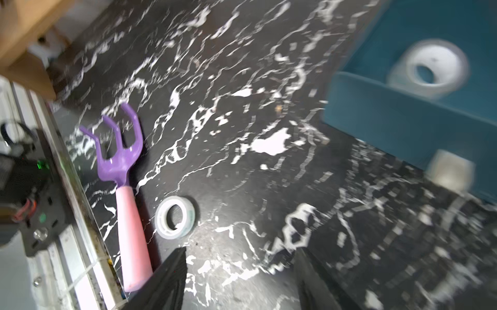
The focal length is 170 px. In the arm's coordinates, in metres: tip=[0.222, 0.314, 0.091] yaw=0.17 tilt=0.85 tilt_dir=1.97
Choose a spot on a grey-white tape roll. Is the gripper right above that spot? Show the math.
Grey-white tape roll: at (168, 233)
Where the gripper would land: (262, 243)
Error right in the picture ≈ -0.096 m
Error up in the picture ≈ 0.008 m
Picture right, in the arm's axes = (cos(yaw), sin(yaw)) = (cos(0.17), sin(0.17)) = (0.986, 0.169)
Picture up, in the arm's axes = (-sin(yaw), cos(yaw)) = (-0.169, 0.986)
Move = error right × picture right + error up × picture up = -0.096 × (0.986, 0.169) + 0.008 × (-0.169, 0.986) = (-0.096, -0.008) m
Target = tip + move = (0.222, 0.314) + (-0.096, -0.008) = (0.126, 0.306) m
Distance to move = √((-0.096)² + (-0.008)²) = 0.096 m
Lined up (within 0.02 m)? 0.096 ≥ 0.02, so no
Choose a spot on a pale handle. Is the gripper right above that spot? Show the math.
Pale handle: at (135, 258)
Where the gripper would land: (262, 243)
Error right in the picture ≈ -0.122 m
Error up in the picture ≈ -0.014 m
Picture right, in the arm's axes = (cos(yaw), sin(yaw)) = (cos(0.17), sin(0.17)) = (0.986, 0.169)
Picture up, in the arm's axes = (-sin(yaw), cos(yaw)) = (-0.169, 0.986)
Move = error right × picture right + error up × picture up = -0.122 × (0.986, 0.169) + (-0.014) × (-0.169, 0.986) = (-0.118, -0.034) m
Target = tip + move = (0.222, 0.314) + (-0.118, -0.034) = (0.104, 0.280) m
Distance to move = √((-0.118)² + (-0.034)²) = 0.123 m
Lined up (within 0.02 m)? 0.123 ≥ 0.02, so no
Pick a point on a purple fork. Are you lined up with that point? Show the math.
Purple fork: at (112, 168)
Where the gripper would land: (262, 243)
Error right in the picture ≈ -0.186 m
Error up in the picture ≈ 0.079 m
Picture right, in the arm's axes = (cos(yaw), sin(yaw)) = (cos(0.17), sin(0.17)) = (0.986, 0.169)
Picture up, in the arm's axes = (-sin(yaw), cos(yaw)) = (-0.169, 0.986)
Move = error right × picture right + error up × picture up = -0.186 × (0.986, 0.169) + 0.079 × (-0.169, 0.986) = (-0.197, 0.046) m
Target = tip + move = (0.222, 0.314) + (-0.197, 0.046) = (0.025, 0.360) m
Distance to move = √((-0.197)² + 0.046²) = 0.202 m
Lined up (within 0.02 m)? 0.202 ≥ 0.02, so no
